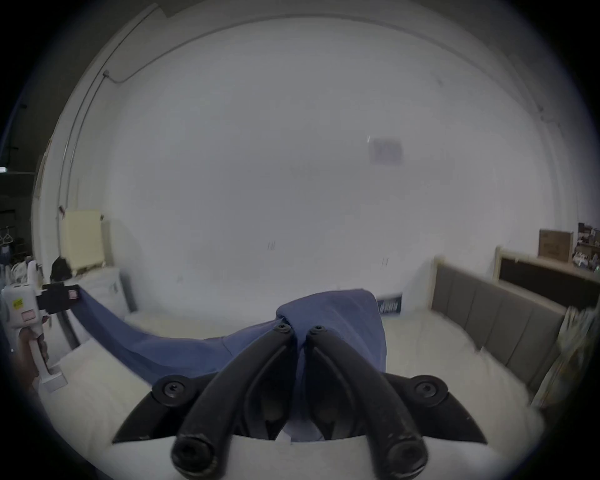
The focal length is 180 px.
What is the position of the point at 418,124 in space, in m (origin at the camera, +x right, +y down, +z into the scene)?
(0.764, -0.745, 0.810)

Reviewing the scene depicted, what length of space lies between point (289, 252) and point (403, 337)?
701 mm

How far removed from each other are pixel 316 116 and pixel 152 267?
4.797ft

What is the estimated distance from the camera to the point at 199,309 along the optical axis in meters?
0.97

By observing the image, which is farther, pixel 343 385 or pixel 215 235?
pixel 215 235

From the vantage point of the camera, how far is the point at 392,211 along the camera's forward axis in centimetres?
86.6

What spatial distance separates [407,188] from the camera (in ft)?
2.79

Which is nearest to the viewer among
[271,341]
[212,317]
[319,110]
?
[271,341]

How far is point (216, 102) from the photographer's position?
849mm

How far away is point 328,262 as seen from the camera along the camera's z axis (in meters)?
0.91

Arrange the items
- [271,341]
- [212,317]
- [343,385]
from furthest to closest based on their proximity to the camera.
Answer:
1. [212,317]
2. [271,341]
3. [343,385]

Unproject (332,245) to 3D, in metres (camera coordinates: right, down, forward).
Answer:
(0.167, 0.025, 0.897)

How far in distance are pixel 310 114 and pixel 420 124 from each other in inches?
28.27

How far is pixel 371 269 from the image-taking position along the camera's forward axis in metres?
0.90

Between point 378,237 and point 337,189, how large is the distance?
0.34m

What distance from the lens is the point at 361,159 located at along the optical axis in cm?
85.2

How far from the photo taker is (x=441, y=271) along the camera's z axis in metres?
0.76

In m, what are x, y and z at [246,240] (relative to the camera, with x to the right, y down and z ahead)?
(-0.285, 0.003, 0.914)

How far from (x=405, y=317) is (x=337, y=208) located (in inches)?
28.21

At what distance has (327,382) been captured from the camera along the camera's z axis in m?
0.06

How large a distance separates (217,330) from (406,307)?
1.10m

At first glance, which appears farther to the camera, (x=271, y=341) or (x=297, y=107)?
(x=297, y=107)
